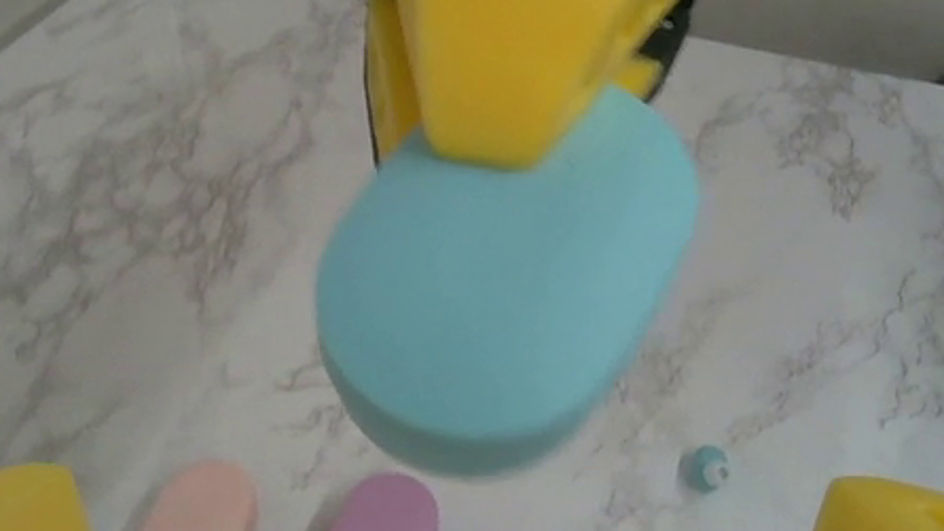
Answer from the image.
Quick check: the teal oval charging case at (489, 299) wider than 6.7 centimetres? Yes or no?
no
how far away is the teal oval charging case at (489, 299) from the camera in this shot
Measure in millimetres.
Roughly 95 millimetres.
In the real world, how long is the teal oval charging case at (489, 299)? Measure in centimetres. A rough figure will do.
I'd put the teal oval charging case at (489, 299) at 6 centimetres.
